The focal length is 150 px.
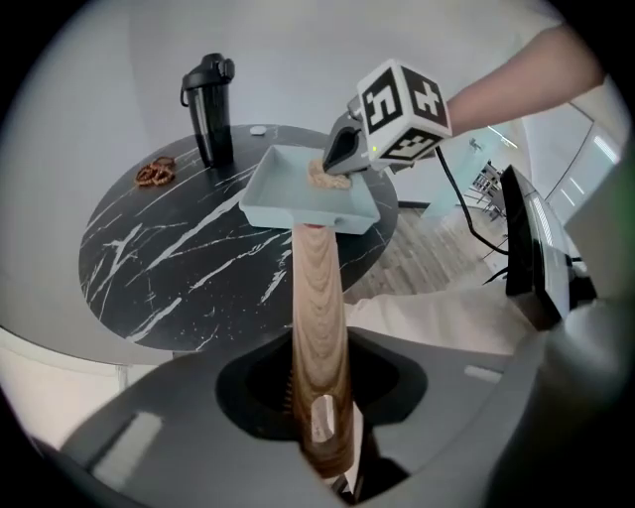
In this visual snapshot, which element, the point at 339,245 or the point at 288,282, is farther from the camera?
the point at 339,245

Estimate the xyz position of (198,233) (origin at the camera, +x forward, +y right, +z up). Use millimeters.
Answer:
(157, -147, 25)

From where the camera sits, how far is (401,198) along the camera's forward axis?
1286 mm

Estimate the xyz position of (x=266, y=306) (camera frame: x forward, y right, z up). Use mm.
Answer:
(127, -46, -48)

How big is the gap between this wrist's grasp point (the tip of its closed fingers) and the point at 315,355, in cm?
3.2

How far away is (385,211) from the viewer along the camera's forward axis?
235 mm

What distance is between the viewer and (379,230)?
0.674 feet

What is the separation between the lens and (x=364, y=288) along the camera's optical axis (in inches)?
34.11

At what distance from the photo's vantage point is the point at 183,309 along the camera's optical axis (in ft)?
0.356

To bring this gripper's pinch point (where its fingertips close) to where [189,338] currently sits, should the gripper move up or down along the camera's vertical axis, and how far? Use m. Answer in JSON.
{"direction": "down", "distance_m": 0.022}

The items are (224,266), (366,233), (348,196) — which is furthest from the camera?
(348,196)

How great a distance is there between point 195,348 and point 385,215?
0.291 m

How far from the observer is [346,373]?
7.5cm

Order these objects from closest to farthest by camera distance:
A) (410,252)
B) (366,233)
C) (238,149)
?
(366,233)
(238,149)
(410,252)

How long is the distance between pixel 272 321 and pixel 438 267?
1.397 metres

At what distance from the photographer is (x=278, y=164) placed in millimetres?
263

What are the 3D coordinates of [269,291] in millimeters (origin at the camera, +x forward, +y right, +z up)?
(135, -45, -36)

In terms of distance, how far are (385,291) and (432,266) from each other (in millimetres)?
554

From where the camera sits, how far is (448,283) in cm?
97.8

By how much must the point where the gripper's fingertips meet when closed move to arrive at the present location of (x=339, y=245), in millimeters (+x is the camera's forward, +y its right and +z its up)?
(69, 19, 63)

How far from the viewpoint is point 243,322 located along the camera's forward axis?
0.379 ft

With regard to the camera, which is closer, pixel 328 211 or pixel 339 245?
pixel 339 245

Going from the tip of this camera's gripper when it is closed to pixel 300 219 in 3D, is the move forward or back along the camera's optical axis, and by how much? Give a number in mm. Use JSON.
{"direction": "forward", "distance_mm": 50}

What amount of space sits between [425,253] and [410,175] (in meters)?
0.680

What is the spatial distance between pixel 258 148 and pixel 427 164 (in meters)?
1.354

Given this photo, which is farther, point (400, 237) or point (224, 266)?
point (400, 237)

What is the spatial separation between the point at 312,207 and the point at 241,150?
28.9 centimetres
